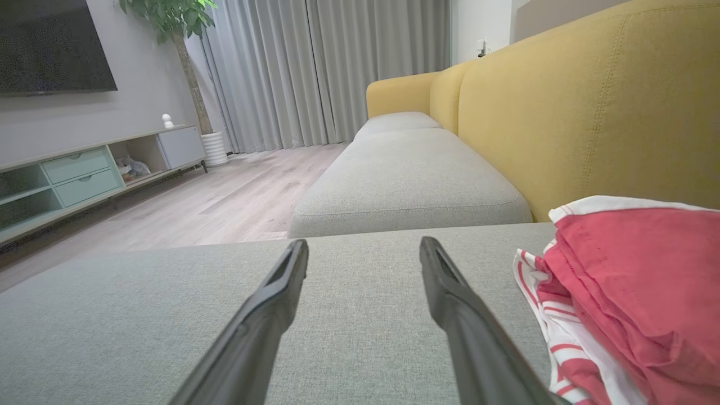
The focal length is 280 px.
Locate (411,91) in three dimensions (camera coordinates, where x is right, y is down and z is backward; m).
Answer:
(0.474, -1.247, -2.576)

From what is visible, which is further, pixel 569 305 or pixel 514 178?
pixel 514 178

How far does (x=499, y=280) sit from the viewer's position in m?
0.284

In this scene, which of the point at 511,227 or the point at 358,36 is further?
the point at 358,36

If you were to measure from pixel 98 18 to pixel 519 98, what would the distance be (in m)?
3.254

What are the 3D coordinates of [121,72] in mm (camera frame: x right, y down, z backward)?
(-2106, -1348, -2347)

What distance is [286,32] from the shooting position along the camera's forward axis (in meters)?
3.201

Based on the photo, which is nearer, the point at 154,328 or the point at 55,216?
the point at 154,328

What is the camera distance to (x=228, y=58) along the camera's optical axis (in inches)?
133.28

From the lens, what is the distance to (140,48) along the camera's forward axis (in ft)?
8.298

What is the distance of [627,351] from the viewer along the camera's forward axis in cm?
15.8

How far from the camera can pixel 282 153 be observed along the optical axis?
340.2 cm

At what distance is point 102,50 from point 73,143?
2.653ft

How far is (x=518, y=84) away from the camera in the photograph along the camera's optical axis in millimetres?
694

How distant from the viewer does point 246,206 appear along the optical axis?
1770 millimetres

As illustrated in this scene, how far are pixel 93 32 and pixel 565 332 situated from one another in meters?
3.308

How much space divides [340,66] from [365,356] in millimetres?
3668
